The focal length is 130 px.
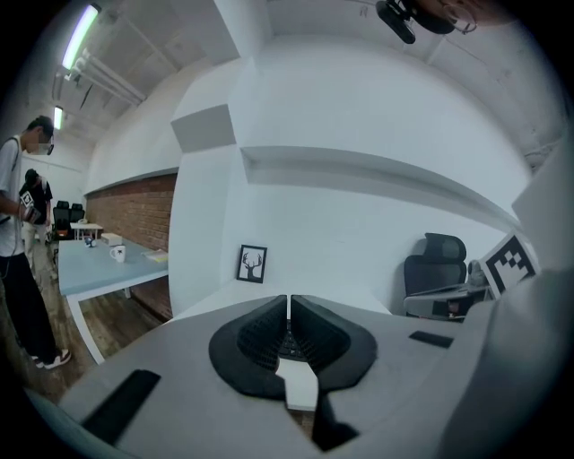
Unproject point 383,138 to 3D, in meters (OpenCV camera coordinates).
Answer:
(0.479, -0.454, 0.526)

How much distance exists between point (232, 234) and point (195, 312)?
0.399 metres

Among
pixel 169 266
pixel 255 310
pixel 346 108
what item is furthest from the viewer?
pixel 169 266

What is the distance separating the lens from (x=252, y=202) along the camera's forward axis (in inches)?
30.28

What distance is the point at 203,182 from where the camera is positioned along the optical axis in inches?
24.15

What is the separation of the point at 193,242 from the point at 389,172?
1152mm

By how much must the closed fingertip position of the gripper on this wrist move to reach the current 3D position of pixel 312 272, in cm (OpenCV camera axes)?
(12.4, 18.8, 60.4)

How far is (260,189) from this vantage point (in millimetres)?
765

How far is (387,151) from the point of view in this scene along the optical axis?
52.4cm

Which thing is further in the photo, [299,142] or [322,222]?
[322,222]

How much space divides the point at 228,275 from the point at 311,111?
3.163 feet

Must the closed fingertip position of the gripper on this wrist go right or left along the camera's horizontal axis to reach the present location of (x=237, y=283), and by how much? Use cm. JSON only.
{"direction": "left", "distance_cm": 27.6}

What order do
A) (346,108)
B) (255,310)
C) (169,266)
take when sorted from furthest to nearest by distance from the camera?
(169,266), (346,108), (255,310)

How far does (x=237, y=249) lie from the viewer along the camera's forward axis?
72.5 cm

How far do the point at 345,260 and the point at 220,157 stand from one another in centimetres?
85.9

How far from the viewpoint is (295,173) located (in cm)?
74.0

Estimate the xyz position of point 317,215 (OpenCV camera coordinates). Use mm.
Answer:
(155, -68, 722)

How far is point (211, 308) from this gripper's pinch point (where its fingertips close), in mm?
472

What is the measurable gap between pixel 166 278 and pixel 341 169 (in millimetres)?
1534

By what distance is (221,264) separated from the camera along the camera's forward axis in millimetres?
591

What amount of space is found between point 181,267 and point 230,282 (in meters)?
0.301

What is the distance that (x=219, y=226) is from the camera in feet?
1.939

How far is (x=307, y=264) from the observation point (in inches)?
28.33

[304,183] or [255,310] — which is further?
[304,183]

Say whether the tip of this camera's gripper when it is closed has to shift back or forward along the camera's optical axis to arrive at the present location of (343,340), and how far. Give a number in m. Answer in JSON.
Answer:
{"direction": "back", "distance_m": 0.057}

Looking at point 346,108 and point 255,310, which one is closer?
point 255,310

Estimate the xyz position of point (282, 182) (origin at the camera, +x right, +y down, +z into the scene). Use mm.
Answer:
(-31, -261, 749)
